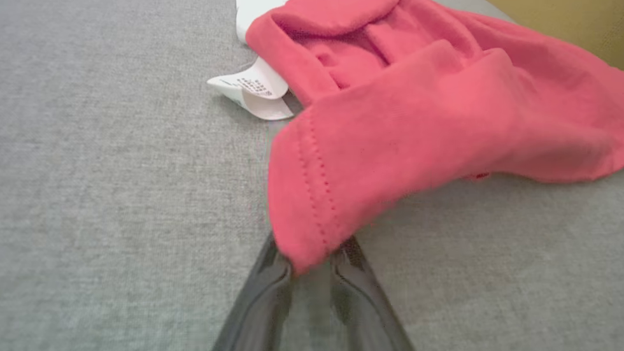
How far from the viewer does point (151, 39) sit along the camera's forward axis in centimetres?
17.6

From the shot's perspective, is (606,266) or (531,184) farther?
(531,184)

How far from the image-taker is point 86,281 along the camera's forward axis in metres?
0.081

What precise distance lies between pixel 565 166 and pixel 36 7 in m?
0.307

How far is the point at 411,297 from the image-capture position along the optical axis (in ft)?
0.325

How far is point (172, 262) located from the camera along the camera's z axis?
0.295 feet

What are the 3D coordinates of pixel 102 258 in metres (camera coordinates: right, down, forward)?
(-0.060, 0.024, 0.086)

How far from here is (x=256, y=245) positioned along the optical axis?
0.326 feet

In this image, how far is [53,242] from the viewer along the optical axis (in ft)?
0.282

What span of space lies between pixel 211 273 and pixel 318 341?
3.7 centimetres

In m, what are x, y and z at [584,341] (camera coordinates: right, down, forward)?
(0.096, 0.058, 0.102)

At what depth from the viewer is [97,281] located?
8.2 centimetres

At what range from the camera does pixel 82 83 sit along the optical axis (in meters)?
0.136

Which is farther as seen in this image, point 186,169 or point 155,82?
point 155,82

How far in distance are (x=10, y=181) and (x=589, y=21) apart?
2.816 feet

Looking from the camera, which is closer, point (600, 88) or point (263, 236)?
point (263, 236)

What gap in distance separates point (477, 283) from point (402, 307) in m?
0.033
